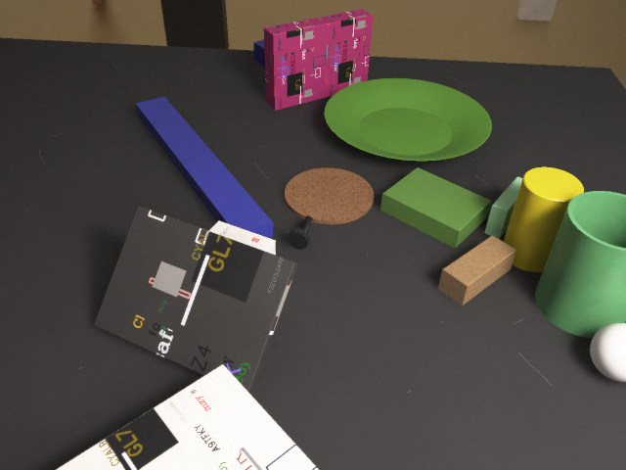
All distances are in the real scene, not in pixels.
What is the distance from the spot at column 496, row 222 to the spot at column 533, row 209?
60 millimeters
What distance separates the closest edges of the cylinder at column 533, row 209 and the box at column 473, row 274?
6 millimeters
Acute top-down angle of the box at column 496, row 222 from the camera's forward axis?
36°
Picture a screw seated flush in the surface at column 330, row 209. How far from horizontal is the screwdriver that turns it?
90°
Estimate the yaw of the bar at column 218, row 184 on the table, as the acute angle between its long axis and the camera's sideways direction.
59°
